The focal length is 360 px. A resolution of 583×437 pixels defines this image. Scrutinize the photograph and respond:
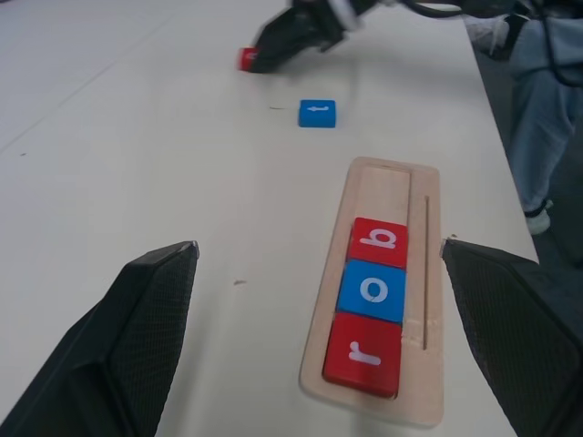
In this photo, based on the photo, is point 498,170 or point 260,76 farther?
point 260,76

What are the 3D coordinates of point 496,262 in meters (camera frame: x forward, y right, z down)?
(0.079, 0.045, 0.009)

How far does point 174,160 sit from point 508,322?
0.807 feet

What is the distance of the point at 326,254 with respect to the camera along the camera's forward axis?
0.21 m

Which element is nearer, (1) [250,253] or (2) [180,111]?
(1) [250,253]

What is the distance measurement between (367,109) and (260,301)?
20.5 cm

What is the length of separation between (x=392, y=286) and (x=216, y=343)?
9.1 centimetres

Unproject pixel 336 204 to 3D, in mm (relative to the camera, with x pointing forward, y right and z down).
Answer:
(237, 30, -10)

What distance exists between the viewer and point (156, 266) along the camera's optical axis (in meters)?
0.08

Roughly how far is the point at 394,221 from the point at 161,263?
17.0 cm

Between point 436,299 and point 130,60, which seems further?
point 130,60

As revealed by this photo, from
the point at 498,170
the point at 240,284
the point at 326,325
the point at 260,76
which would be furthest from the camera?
the point at 260,76

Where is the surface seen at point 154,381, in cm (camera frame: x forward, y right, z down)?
(7.2, -2.7, 3.3)

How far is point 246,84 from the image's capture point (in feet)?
1.14

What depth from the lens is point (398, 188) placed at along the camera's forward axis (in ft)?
0.79

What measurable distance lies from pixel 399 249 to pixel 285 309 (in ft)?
0.23

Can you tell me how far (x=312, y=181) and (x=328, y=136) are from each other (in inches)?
2.23

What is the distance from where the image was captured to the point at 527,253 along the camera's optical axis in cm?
20.8

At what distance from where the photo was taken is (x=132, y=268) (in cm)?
7.7

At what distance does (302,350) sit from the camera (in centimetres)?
17.1

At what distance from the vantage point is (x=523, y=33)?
2.899 feet

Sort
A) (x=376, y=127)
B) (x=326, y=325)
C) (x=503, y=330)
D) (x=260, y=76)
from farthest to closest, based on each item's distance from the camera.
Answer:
(x=260, y=76) > (x=376, y=127) > (x=326, y=325) > (x=503, y=330)

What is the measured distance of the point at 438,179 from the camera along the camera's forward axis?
0.25 meters
